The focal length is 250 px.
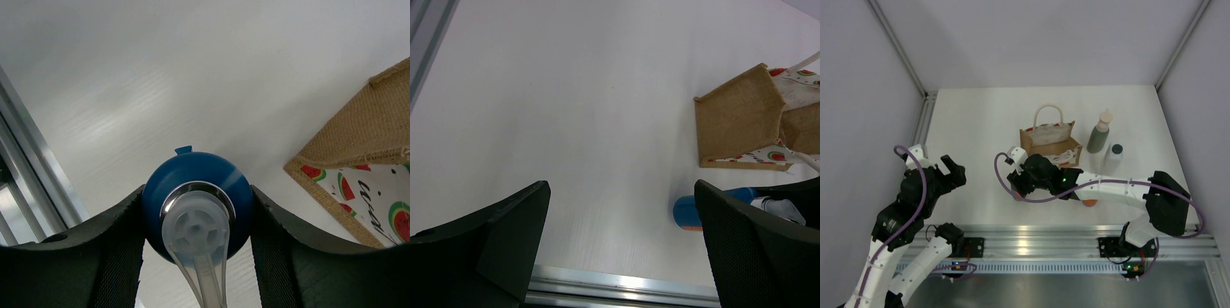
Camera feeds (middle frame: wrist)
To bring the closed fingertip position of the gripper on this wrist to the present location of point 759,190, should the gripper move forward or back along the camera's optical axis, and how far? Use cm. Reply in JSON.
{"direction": "forward", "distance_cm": 16.2}

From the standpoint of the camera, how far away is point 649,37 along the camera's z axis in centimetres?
48.5

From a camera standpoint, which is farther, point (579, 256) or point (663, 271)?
point (663, 271)

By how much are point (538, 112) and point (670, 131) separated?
232 millimetres

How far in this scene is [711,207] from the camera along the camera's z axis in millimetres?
121

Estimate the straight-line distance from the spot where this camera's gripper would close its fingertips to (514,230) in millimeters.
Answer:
65

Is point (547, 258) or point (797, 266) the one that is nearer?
point (797, 266)

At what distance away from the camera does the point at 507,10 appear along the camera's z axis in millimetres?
410

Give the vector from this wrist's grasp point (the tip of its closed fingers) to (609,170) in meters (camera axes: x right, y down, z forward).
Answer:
(-0.016, 0.008, 0.259)

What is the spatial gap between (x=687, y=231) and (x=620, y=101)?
0.25 meters

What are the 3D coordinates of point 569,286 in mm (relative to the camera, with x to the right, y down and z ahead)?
(-71, 191, 359)

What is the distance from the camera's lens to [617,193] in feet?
1.33

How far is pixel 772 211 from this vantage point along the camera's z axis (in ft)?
0.94

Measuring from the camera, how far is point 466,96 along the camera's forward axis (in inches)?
14.36

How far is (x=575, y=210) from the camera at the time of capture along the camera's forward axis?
380 millimetres

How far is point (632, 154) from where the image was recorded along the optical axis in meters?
0.43

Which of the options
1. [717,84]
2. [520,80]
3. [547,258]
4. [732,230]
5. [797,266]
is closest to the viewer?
[797,266]

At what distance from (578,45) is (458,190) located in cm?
29.7

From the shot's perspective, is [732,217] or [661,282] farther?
[661,282]

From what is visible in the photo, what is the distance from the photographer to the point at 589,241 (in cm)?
37.7

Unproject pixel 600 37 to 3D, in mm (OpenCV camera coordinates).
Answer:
(-33, -212, 452)

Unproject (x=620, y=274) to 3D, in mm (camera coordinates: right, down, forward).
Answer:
(3, 184, 382)

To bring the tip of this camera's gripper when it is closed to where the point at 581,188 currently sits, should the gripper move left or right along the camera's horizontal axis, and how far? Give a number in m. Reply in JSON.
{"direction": "left", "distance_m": 0.058}

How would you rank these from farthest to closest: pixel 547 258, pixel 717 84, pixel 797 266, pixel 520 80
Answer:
pixel 717 84 → pixel 520 80 → pixel 547 258 → pixel 797 266

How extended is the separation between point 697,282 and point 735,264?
0.38 meters

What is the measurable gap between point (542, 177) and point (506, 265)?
286 mm

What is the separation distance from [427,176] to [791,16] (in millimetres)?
860
